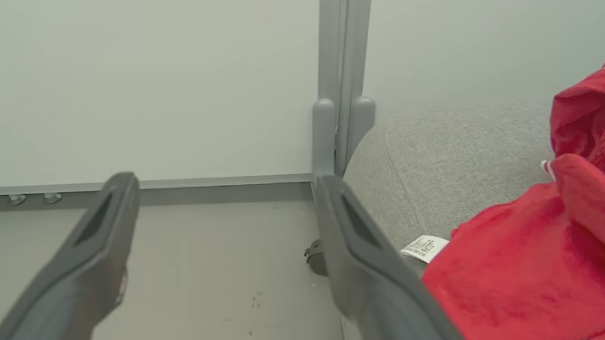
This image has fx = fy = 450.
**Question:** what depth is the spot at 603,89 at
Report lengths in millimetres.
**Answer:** approximately 320mm

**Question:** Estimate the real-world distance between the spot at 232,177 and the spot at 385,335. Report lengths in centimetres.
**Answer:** approximately 81.4cm

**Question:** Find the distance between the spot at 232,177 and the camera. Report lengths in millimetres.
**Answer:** approximately 876mm

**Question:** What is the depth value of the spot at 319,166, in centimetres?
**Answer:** approximately 86.0cm

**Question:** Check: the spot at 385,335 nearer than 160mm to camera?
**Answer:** yep

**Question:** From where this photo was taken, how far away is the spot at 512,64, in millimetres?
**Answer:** approximately 805mm

